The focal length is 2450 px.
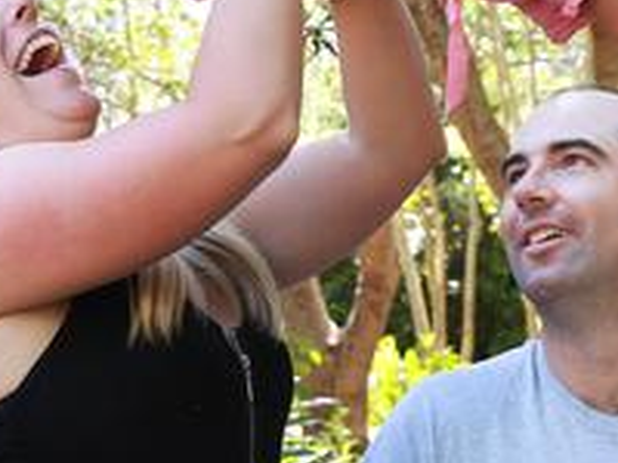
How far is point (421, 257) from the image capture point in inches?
556

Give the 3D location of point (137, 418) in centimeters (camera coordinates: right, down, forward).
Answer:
(-16, 17, 224)

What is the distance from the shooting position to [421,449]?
2998 mm

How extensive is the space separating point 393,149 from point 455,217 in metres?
11.3

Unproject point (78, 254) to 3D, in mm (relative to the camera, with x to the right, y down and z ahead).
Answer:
(-205, 20, 2189)

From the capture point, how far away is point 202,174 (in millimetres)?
2153

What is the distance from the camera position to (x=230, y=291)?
8.09ft

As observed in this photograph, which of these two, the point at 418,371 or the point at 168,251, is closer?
the point at 168,251

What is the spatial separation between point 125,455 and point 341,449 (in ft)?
14.6

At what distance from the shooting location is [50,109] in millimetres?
2408

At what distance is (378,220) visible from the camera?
2.70 m

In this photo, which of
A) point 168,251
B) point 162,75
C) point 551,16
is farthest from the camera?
point 162,75

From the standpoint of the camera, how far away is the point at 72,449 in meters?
2.23

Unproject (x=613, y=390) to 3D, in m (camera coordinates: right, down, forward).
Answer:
(0.37, 0.19, 2.98)

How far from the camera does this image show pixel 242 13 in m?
2.22

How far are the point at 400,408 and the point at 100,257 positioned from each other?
3.04 ft

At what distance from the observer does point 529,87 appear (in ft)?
57.9

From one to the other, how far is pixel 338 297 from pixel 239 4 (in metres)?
10.8

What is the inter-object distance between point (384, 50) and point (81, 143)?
530 mm

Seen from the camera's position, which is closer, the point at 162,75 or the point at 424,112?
the point at 424,112

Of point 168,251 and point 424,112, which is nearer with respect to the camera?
point 168,251

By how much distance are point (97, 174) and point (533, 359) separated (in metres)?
1.06

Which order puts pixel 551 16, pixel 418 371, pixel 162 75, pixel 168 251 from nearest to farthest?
pixel 168 251, pixel 551 16, pixel 418 371, pixel 162 75
